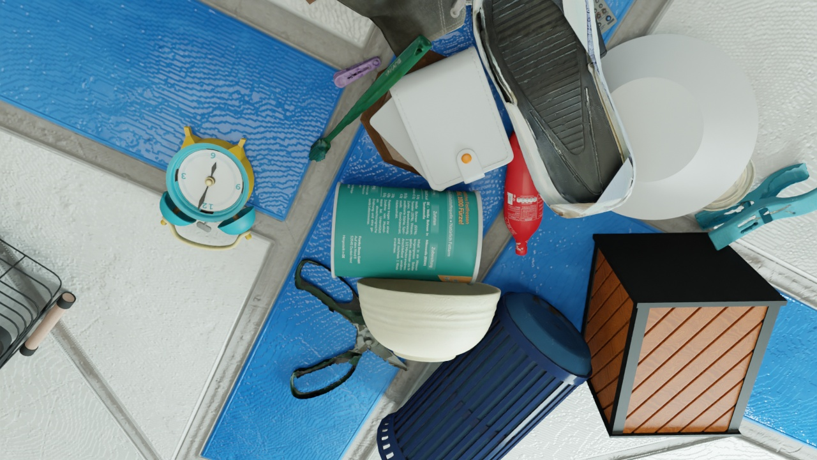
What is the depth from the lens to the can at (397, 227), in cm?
60.7
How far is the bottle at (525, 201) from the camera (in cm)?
62.0
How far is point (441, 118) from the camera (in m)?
0.543
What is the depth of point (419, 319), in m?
0.580
